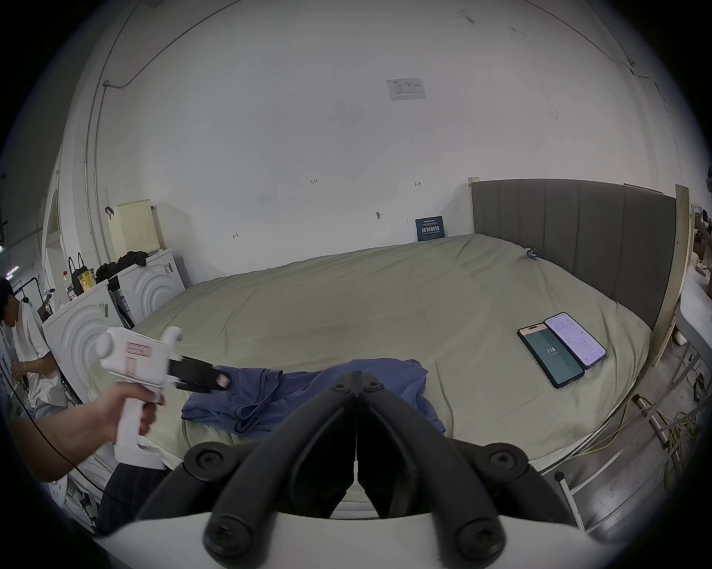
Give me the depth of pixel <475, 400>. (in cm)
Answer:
Estimated at 26.1cm.
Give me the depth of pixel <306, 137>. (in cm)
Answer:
Estimated at 106.1cm.
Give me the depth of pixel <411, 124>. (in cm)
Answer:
Estimated at 100.5cm.
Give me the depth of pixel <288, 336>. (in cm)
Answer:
Estimated at 51.7cm.
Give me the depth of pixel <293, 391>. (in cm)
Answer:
Estimated at 33.7cm.
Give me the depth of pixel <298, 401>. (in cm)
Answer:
Estimated at 30.5cm.
